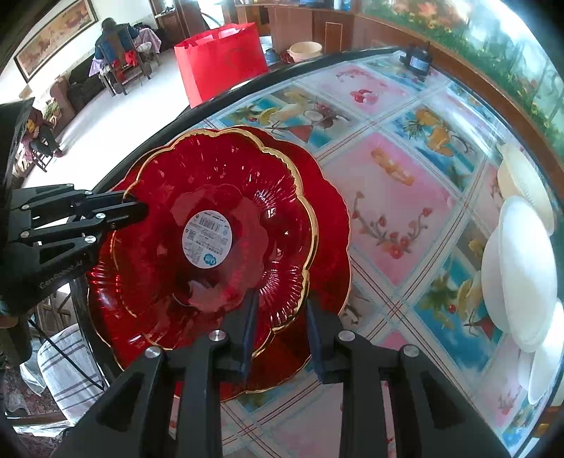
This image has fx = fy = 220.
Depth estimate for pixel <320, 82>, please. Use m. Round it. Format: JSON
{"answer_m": 0.26}

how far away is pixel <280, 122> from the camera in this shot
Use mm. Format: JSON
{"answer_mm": 224}

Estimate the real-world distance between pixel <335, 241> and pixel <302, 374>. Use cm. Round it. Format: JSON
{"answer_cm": 10}

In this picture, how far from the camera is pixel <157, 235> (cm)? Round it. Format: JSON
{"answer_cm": 15}

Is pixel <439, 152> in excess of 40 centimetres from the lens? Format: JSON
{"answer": false}

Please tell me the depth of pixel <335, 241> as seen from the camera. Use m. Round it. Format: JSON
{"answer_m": 0.12}

